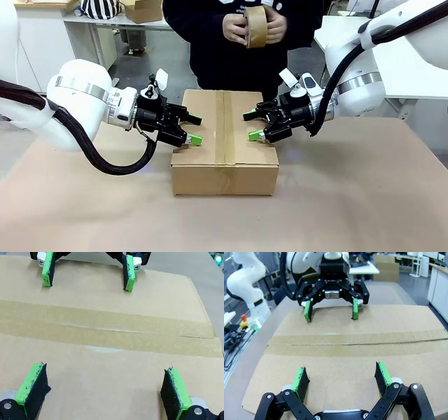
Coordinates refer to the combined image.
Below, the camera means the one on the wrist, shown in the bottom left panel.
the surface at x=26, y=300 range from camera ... 8.3 inches
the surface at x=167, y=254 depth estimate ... 22.7 inches
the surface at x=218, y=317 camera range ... 16.1 inches
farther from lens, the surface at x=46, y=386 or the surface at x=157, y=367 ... the surface at x=157, y=367
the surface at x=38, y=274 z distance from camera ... 9.6 inches
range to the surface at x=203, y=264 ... 22.4 inches
